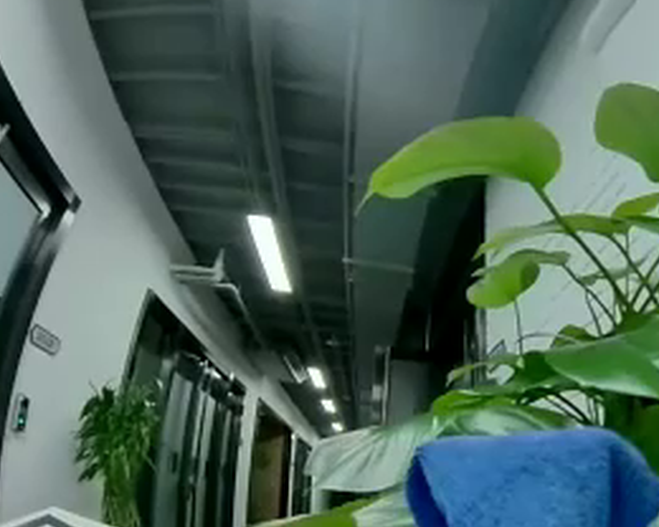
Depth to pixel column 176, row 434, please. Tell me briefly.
Approximately 397 cm.

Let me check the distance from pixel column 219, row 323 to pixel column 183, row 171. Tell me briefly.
Roughly 203 cm.

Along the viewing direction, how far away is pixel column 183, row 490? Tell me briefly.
The camera is 391 cm from pixel column 183, row 490.

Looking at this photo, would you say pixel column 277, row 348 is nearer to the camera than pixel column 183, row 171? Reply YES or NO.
NO

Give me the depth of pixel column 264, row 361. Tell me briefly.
About 551 cm.

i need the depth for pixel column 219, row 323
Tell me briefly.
Roughly 487 cm.

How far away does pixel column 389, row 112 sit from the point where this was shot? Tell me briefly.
Close to 212 cm.

